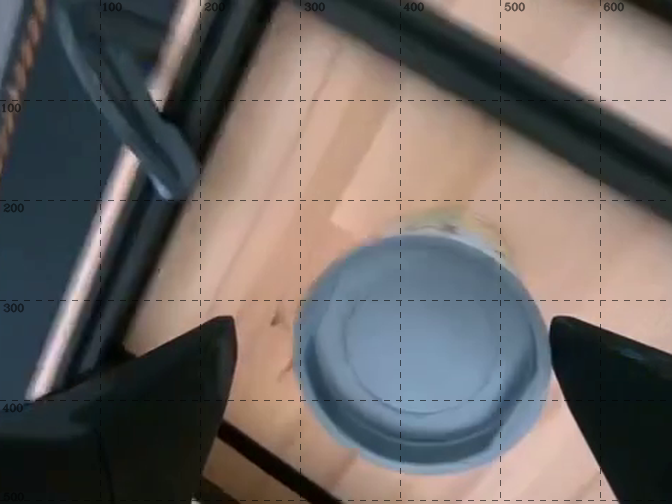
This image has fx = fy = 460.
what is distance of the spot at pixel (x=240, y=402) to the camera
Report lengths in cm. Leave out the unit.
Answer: 24.2
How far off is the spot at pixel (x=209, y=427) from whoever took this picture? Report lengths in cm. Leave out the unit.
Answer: 9.3
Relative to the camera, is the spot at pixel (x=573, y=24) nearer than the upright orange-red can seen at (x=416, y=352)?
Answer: no
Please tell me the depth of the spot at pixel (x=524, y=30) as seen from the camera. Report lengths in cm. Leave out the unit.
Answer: 17.0
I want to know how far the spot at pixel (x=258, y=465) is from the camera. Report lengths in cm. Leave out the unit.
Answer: 24.5
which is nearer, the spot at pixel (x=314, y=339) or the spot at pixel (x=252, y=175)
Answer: spot at pixel (x=314, y=339)
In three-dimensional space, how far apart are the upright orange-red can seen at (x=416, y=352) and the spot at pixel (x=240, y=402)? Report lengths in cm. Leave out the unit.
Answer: 14.8
